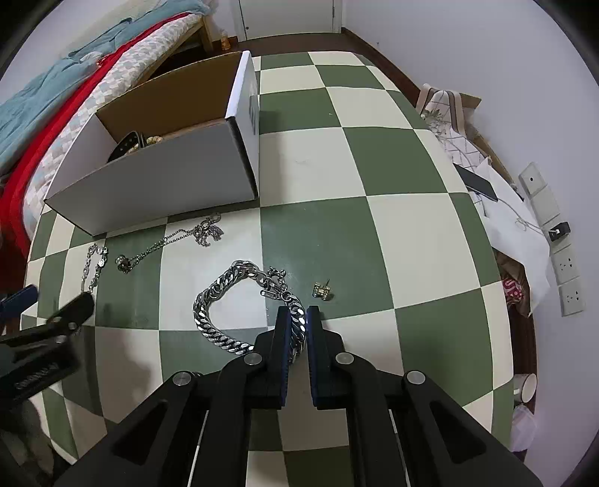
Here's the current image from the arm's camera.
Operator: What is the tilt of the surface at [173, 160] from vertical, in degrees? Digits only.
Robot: 0
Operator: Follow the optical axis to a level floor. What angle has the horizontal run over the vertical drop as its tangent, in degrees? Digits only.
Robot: 24
